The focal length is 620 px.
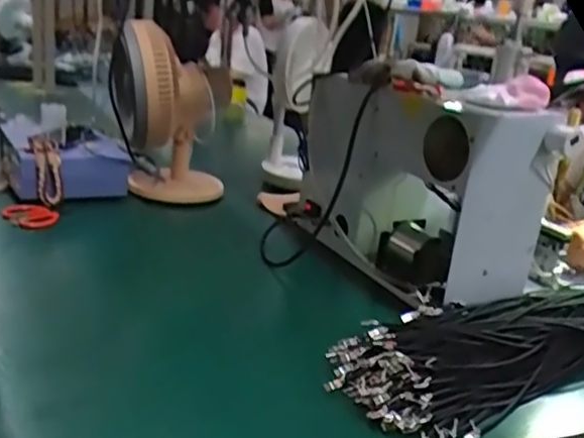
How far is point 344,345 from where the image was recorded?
698 mm

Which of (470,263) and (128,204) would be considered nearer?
(470,263)

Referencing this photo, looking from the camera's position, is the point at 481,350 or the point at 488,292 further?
the point at 488,292

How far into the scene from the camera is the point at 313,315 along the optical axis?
966 mm

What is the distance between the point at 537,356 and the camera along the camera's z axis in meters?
0.72

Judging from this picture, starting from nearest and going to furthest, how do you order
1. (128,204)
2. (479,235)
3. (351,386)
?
(351,386) → (479,235) → (128,204)

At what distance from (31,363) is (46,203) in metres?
0.44

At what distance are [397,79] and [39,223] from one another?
600 millimetres

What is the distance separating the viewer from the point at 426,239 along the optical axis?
0.90m

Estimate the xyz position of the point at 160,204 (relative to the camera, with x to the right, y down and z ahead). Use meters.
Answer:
(-0.244, -0.027, 1.152)

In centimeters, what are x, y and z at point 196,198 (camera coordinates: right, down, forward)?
(-18.4, -4.0, 119.4)

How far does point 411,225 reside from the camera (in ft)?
3.07

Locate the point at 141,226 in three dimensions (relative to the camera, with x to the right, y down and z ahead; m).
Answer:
(-0.246, 0.012, 1.015)

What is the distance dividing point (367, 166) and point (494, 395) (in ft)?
1.34

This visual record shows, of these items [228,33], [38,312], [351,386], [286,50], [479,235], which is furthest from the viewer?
[228,33]

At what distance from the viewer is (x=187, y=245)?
39.68 inches

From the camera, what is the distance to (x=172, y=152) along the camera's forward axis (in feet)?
4.06

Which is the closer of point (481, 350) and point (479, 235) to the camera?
point (481, 350)

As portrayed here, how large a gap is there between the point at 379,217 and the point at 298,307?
190 millimetres

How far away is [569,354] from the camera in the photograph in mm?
744

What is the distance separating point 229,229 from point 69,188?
28.6 centimetres

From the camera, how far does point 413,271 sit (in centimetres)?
88.1

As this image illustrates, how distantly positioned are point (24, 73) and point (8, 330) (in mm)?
1945
